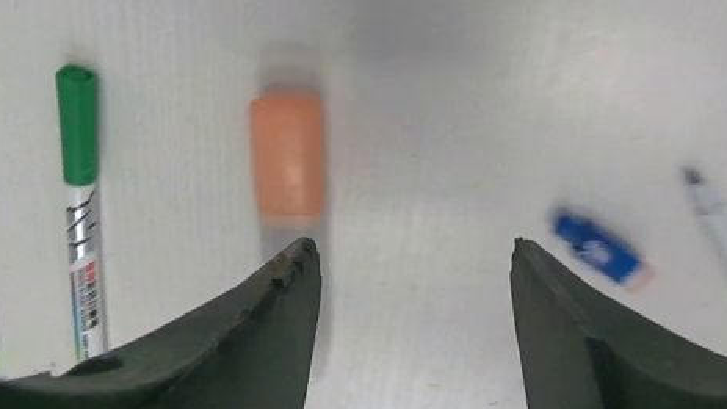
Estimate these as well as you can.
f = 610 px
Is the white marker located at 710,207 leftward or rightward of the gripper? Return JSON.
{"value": "right"}

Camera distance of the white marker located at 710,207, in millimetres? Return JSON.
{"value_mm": 222}

